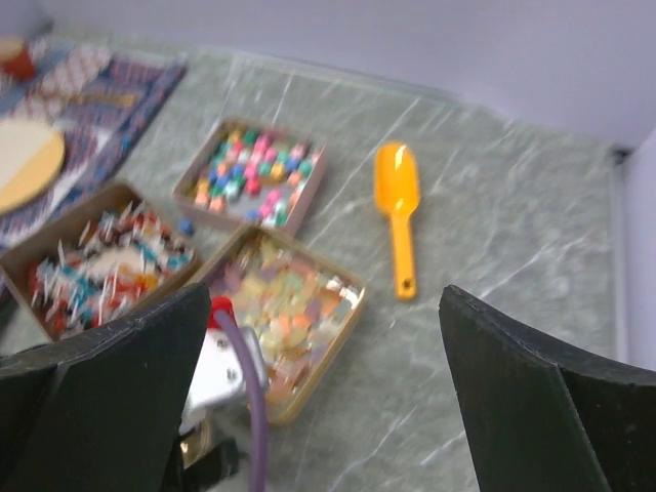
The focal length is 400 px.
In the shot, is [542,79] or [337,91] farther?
[337,91]

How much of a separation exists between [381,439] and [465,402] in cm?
35.7

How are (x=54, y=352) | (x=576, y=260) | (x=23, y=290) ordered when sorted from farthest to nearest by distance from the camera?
(x=576, y=260) → (x=23, y=290) → (x=54, y=352)

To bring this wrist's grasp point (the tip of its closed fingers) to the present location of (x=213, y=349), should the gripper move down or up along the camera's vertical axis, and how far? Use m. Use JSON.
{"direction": "down", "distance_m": 0.044}

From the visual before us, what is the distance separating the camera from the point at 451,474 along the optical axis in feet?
1.371

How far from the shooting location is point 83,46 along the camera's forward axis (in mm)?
802

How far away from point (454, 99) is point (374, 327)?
1.484 feet

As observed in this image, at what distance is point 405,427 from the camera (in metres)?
0.441

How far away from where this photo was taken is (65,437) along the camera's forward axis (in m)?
0.073

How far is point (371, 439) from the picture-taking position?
43.5 cm

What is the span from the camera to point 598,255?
0.554m

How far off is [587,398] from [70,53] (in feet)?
3.297

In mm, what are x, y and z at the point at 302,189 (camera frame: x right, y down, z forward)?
(-48, -80, 590)

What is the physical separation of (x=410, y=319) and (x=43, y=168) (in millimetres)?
600

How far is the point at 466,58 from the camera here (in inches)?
25.84

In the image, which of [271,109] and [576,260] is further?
[271,109]

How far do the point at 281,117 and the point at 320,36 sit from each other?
0.166 metres

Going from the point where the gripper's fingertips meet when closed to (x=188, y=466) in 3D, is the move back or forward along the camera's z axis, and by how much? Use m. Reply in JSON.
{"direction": "forward", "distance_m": 0.125}

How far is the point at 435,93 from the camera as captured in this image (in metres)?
0.725

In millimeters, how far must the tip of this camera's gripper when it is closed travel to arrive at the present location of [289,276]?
378

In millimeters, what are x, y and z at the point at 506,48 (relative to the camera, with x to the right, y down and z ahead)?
(265, -303, 619)

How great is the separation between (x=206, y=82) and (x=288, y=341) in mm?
525

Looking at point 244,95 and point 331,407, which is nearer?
point 331,407

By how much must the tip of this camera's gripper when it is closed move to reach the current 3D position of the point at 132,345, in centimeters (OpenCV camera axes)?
(-4.3, 0.6, -5.3)

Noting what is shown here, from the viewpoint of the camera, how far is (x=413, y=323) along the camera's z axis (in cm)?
50.3

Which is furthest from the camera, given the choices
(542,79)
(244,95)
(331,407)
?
(244,95)

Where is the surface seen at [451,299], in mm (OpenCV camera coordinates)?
(39, 19, 135)
